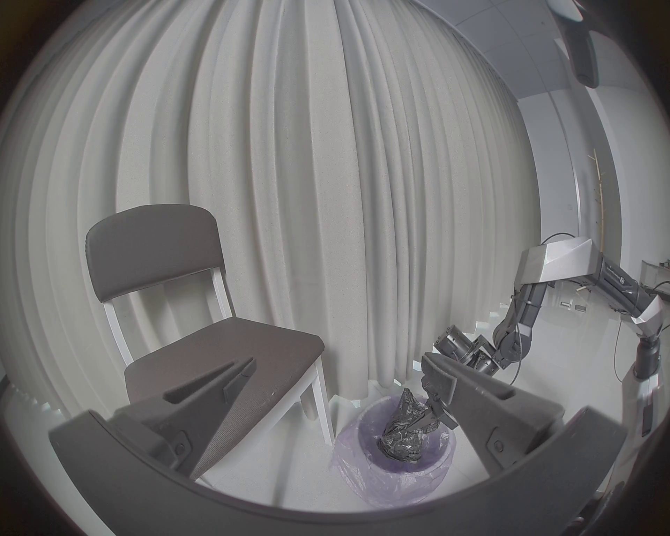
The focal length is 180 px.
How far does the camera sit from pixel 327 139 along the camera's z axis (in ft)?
1.589

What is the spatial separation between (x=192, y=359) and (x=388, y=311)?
0.586 m

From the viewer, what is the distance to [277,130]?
0.387m

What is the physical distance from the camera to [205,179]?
0.463m

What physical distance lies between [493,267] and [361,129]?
1106mm

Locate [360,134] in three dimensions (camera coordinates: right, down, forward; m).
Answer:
(0.089, -0.436, 0.502)

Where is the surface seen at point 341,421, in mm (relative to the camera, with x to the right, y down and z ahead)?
(29, 577, 559)

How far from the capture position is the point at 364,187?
54.4cm

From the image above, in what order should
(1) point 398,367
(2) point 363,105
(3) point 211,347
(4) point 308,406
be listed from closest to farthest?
(3) point 211,347, (2) point 363,105, (4) point 308,406, (1) point 398,367

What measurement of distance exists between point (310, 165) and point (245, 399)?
22.89 inches

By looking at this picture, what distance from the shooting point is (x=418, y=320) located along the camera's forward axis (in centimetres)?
76.9

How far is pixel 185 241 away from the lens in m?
0.418

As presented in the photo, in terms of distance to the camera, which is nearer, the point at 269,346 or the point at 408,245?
the point at 269,346

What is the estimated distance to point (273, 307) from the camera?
55.4 centimetres

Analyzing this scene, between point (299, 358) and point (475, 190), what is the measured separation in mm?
1103

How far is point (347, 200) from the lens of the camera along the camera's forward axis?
1.673 ft

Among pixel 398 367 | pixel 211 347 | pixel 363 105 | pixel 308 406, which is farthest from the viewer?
pixel 398 367

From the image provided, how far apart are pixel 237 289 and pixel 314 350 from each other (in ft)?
1.072

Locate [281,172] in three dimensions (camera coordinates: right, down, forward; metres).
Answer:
(-0.131, -0.241, 0.414)

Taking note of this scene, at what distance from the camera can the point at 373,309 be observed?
2.172 ft

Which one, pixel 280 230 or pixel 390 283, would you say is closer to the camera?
pixel 280 230

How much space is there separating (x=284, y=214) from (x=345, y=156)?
0.256 m

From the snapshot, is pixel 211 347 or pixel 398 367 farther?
pixel 398 367
